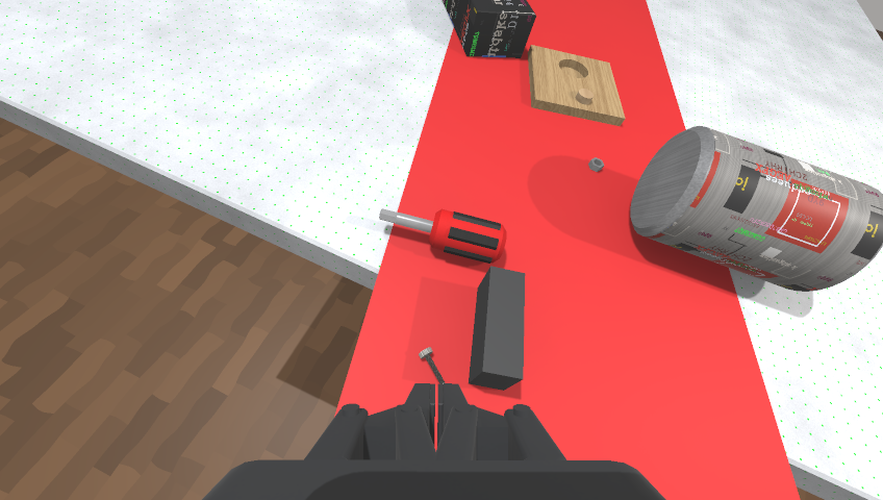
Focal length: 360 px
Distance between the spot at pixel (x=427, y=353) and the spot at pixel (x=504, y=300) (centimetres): 5
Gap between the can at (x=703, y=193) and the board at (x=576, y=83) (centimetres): 7
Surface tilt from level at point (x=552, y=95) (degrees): 0
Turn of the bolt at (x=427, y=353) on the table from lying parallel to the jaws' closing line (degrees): 59
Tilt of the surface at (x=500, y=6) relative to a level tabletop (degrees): 1
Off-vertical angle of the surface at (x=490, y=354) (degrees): 90
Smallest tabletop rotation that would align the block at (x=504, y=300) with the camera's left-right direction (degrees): 82
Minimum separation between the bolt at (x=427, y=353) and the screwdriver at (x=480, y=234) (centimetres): 6
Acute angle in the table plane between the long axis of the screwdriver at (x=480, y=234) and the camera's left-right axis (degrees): 11
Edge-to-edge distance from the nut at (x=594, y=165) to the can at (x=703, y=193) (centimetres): 3
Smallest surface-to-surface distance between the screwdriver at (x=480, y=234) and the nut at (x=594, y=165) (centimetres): 11
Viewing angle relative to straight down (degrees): 33
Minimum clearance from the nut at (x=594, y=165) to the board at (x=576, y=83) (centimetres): 5
